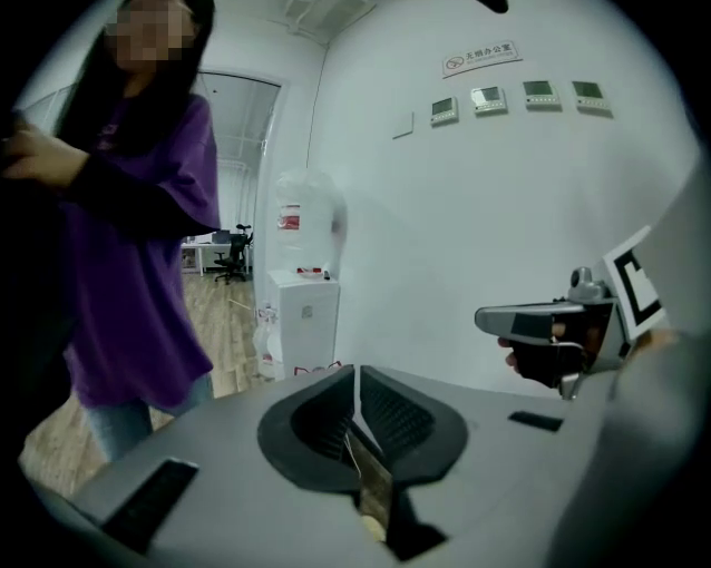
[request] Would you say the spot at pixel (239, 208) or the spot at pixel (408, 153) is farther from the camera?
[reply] the spot at pixel (239, 208)
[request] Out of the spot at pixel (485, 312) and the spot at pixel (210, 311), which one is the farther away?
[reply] the spot at pixel (210, 311)
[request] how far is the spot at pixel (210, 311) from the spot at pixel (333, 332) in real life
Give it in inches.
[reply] about 83.4 inches
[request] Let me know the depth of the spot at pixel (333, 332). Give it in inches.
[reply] about 33.4 inches
